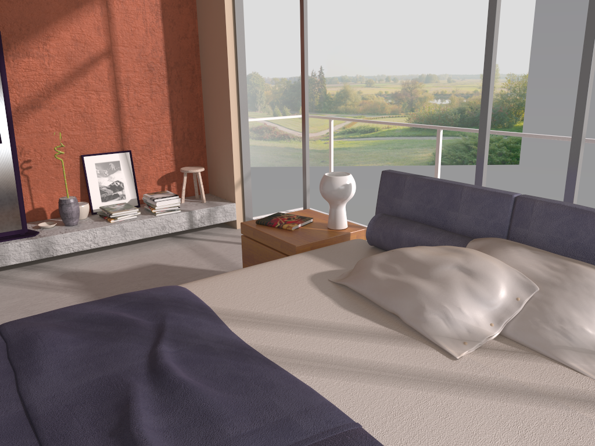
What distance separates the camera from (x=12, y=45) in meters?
4.24

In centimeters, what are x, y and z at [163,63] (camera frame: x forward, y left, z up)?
(500, 130, 155)

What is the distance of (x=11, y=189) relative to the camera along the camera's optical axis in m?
4.05

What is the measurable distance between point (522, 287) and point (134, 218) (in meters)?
3.59

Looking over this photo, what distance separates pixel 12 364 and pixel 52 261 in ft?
9.57

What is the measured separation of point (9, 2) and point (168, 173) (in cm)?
196

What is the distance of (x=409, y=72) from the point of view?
20.8 m

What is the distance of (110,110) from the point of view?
15.8 feet

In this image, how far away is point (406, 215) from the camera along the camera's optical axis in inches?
111

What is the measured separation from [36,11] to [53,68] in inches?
17.9

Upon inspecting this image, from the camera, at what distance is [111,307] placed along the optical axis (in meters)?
2.11

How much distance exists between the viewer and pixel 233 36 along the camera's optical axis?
4750mm

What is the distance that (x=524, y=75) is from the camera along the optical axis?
20525mm

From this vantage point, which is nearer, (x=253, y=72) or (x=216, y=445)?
(x=216, y=445)

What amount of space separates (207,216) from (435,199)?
9.26 ft

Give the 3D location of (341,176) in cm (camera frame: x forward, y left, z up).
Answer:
(323, -28, 29)

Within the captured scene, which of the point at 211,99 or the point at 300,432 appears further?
the point at 211,99

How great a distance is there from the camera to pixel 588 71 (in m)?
2.39

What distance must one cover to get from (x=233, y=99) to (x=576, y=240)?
3.51 metres

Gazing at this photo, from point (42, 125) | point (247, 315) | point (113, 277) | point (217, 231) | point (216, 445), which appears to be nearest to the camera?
point (216, 445)

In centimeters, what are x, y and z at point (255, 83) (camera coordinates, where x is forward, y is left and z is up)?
(2128, 172, 575)

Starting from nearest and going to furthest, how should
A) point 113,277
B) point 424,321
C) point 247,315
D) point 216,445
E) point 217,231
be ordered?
1. point 216,445
2. point 424,321
3. point 247,315
4. point 113,277
5. point 217,231
